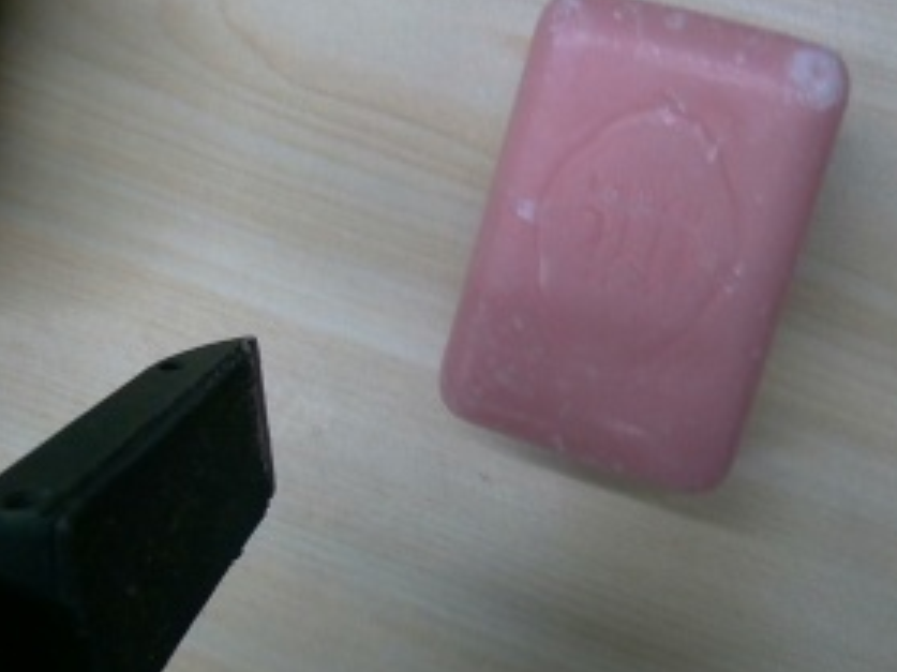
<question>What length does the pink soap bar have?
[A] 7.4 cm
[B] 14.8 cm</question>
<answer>A</answer>
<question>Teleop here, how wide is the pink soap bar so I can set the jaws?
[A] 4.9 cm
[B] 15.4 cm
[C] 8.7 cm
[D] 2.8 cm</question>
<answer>A</answer>
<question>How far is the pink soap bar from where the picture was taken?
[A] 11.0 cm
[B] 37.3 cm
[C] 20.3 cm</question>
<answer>A</answer>
